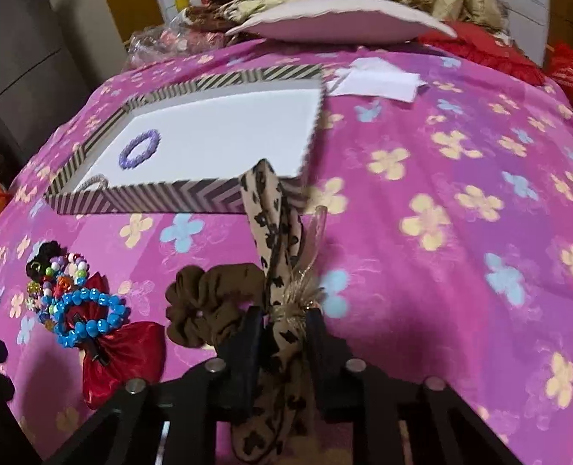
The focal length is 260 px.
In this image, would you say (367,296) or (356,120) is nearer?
(367,296)

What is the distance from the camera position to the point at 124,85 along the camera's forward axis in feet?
1.911

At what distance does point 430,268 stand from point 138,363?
18.8cm

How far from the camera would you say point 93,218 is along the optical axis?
23.2 cm

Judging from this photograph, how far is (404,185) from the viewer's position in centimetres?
18.6

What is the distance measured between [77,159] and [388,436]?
42.8 centimetres

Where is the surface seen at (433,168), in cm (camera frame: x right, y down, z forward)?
(13.0, -5.8, 20.1)

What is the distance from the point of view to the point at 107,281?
0.177 meters

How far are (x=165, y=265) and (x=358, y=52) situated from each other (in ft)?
1.626

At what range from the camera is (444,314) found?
125 millimetres

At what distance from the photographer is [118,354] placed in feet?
0.414

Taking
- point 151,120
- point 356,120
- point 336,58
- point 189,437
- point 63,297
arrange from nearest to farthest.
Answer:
point 189,437 → point 63,297 → point 356,120 → point 151,120 → point 336,58

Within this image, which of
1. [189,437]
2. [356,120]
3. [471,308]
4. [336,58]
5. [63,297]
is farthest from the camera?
[336,58]

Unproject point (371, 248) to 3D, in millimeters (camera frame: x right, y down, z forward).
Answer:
(54, 10, 161)

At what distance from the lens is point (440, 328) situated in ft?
0.398

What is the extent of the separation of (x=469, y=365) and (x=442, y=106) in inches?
12.05

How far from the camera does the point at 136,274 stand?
0.583 ft

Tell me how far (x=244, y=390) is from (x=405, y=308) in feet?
0.344

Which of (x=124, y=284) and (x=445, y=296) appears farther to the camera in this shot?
(x=124, y=284)

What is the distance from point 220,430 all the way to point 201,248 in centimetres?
12.3

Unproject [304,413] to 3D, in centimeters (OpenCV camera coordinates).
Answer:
(0.8, 8.1, 9.7)

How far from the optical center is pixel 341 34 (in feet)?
1.330

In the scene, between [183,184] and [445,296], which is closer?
[445,296]
